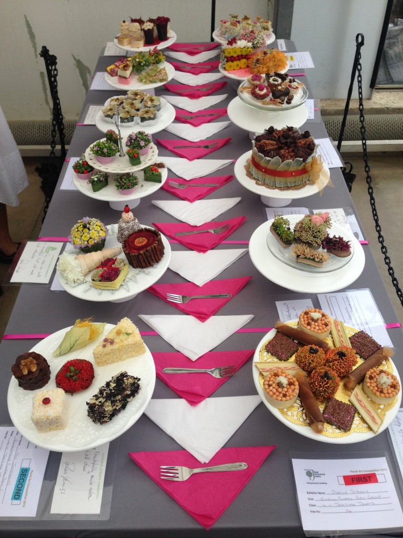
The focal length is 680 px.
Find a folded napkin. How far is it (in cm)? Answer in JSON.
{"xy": [204, 481], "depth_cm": 142.7}
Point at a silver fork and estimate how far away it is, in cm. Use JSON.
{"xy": [187, 472], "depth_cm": 143.5}
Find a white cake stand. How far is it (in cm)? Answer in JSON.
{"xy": [275, 194], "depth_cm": 197.4}
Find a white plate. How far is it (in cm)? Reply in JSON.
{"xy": [76, 402], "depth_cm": 148.0}
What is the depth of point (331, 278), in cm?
172.4
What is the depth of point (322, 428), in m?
1.407
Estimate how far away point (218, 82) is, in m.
2.742
